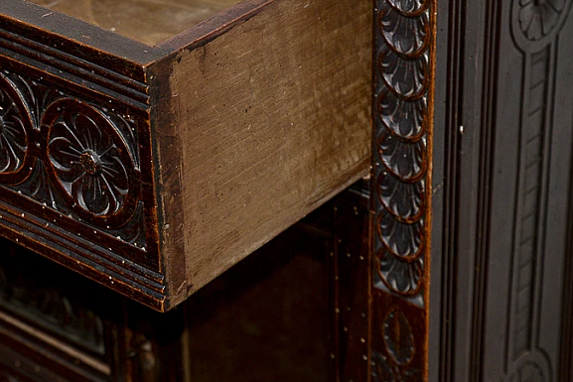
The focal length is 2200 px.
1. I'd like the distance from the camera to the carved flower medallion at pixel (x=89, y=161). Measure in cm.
151.8 centimeters.
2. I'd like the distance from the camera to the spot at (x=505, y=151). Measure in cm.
164.9 centimeters.
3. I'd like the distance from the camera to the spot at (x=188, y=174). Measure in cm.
148.6 centimeters.
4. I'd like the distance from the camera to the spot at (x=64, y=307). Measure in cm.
191.6 centimeters.
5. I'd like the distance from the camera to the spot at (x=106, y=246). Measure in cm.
153.7 centimeters.
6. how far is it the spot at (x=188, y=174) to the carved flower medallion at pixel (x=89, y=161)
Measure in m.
0.075 meters.
